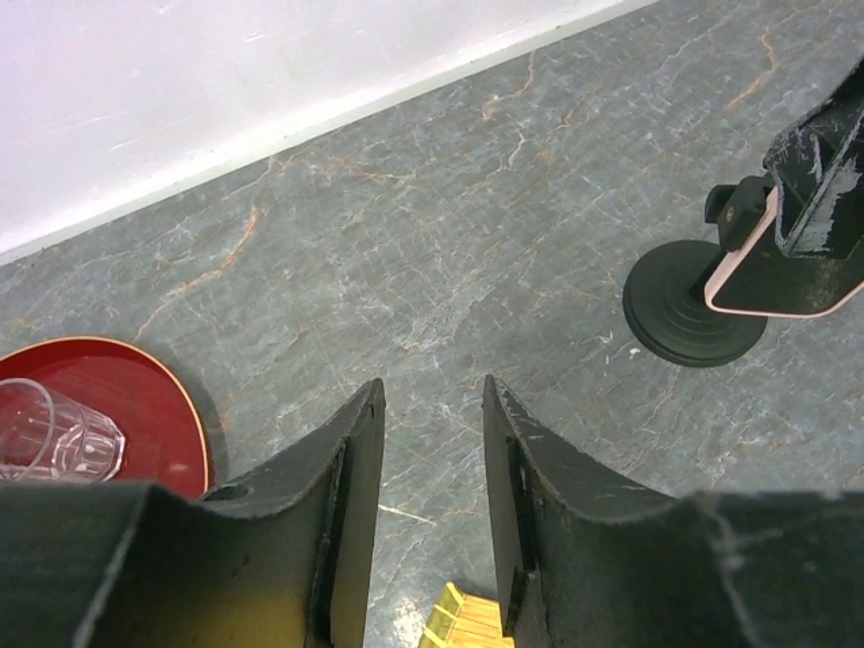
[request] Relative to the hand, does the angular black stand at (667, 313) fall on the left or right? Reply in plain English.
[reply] Horizontally, the angular black stand at (667, 313) is offset from the gripper to the right.
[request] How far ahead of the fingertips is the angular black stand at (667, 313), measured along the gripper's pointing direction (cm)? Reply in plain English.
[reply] The axial distance from the jaws to the angular black stand at (667, 313) is 19.8 cm.
